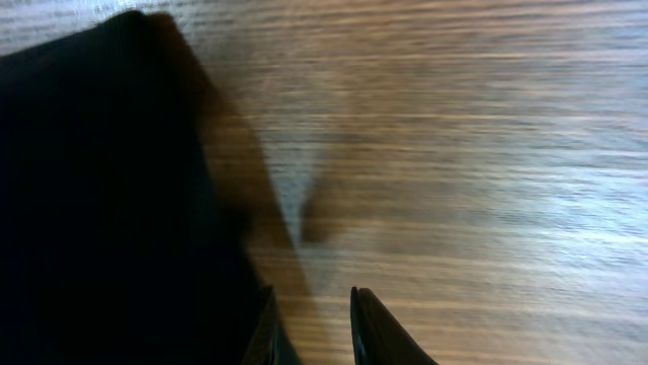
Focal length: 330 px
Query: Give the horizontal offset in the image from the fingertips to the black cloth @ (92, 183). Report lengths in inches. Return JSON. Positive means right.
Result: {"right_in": -2.7}
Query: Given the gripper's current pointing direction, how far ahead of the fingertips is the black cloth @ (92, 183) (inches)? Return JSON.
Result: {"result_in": 0.7}
